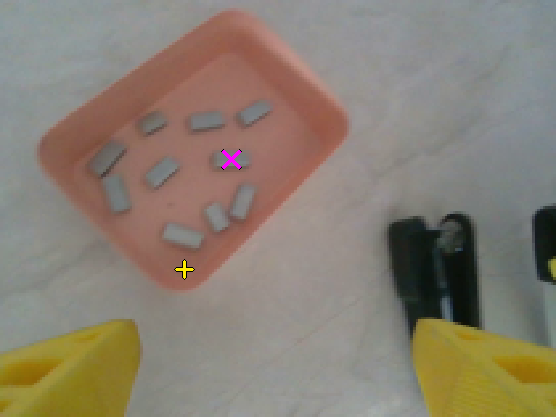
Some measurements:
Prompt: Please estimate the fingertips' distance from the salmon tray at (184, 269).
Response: Approx. 16.5 centimeters

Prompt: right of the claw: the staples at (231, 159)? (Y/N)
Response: N

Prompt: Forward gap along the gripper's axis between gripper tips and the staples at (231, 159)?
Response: Approx. 18.5 centimeters

